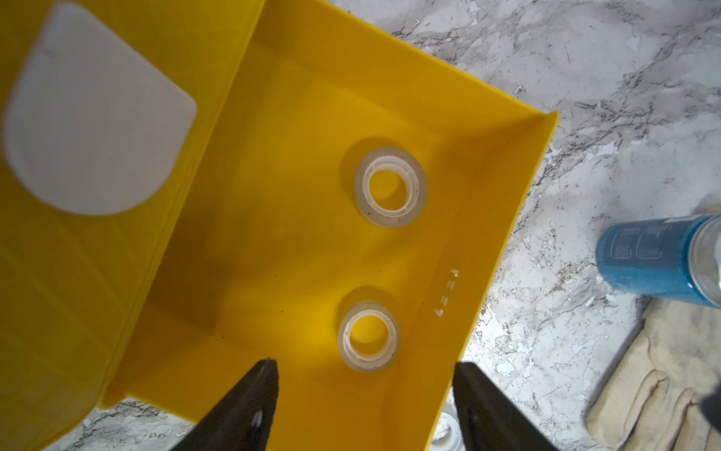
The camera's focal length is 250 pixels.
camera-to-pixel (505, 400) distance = 0.073 metres
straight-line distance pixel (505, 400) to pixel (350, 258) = 0.167 metres
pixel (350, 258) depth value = 0.229 metres
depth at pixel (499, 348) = 0.245 metres
